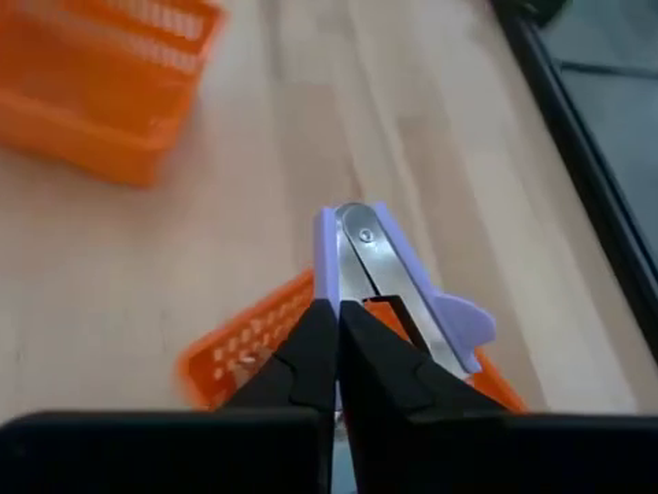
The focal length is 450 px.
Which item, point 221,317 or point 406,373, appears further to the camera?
point 221,317

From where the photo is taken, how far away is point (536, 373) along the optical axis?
0.285 m

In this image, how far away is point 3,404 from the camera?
0.608 feet

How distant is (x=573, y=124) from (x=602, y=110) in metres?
1.861

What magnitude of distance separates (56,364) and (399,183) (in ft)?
0.766

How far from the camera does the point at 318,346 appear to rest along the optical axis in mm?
78

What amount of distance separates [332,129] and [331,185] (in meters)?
0.048

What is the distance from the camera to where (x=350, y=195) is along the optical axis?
29.7 cm

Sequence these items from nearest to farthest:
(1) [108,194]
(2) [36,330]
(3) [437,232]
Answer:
(2) [36,330], (1) [108,194], (3) [437,232]

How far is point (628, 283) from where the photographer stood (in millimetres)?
338

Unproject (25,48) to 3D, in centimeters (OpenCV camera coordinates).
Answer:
(-18.9, -12.4, 26.2)

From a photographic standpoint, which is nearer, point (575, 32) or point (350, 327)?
point (350, 327)

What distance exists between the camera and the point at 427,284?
0.137 meters

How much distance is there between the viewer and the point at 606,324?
1.055 ft

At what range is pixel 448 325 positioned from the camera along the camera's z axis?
0.135 m

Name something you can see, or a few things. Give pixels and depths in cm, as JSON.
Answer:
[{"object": "purple staple remover", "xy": [388, 280], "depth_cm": 13.4}]

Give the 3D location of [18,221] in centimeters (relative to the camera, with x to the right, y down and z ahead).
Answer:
(-16.2, -1.3, 22.0)

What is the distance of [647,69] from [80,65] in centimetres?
263.3
